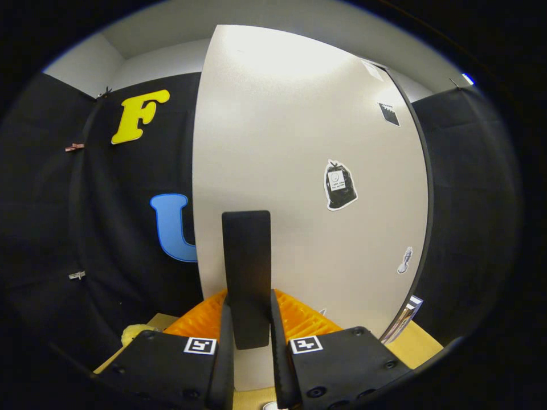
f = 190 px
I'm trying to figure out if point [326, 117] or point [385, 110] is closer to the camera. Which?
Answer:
Point [326, 117]
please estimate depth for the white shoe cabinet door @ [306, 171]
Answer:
17.8 cm
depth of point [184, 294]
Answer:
62.6 cm
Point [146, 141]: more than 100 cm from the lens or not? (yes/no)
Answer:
No
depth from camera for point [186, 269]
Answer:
63.0 cm
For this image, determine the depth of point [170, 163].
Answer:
63.9 cm
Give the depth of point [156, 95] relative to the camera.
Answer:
61.7 cm
